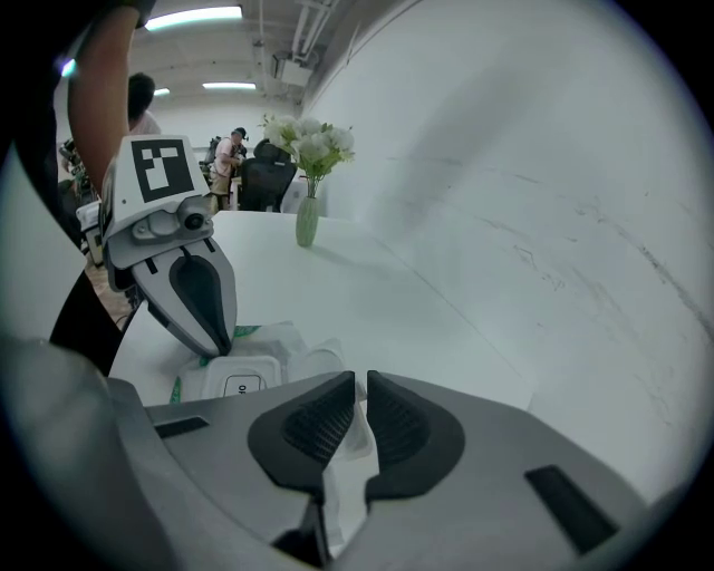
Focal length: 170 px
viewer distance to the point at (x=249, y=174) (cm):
111
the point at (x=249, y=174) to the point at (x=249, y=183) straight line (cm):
8
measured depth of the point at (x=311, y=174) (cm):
36
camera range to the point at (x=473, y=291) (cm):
35
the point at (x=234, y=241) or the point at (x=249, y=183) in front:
point at (x=234, y=241)
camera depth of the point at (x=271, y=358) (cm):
14
